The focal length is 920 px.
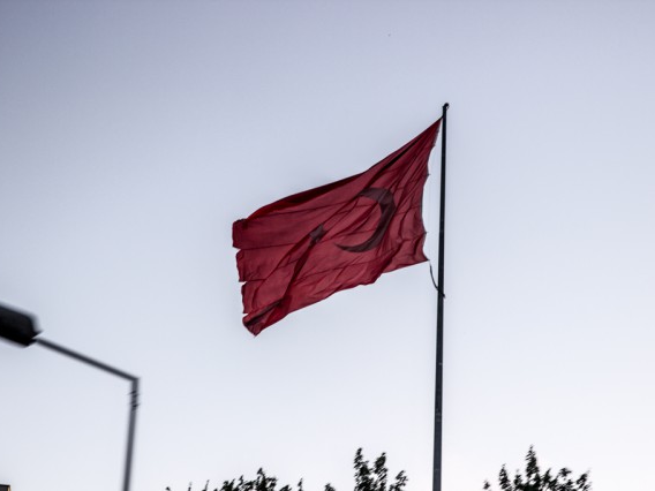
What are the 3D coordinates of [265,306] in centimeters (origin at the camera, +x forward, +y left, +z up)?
(1587, 106, -104)

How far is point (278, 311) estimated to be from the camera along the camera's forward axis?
15.7m

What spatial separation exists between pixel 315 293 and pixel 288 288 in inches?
18.8

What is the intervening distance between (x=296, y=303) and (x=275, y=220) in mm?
1621

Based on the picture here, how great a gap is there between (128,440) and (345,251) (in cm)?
594

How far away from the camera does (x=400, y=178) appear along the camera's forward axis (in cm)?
1577

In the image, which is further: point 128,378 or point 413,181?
point 413,181

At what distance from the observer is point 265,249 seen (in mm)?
16227

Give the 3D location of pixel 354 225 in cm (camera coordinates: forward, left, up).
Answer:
(1578, -47, 35)

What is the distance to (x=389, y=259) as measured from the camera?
1519 centimetres

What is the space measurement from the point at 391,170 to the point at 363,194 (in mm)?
634

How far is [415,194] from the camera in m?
15.6

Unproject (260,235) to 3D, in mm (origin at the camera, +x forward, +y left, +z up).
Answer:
(16291, 1195, 174)

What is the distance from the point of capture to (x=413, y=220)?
50.3 ft

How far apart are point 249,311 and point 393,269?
107 inches

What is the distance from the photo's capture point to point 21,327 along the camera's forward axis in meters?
9.75

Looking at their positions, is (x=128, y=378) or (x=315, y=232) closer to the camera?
(x=128, y=378)

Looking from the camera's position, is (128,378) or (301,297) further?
(301,297)

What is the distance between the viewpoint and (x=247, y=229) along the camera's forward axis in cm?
1639

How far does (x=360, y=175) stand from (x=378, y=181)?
1.22ft

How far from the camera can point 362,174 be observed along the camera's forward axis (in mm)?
16011
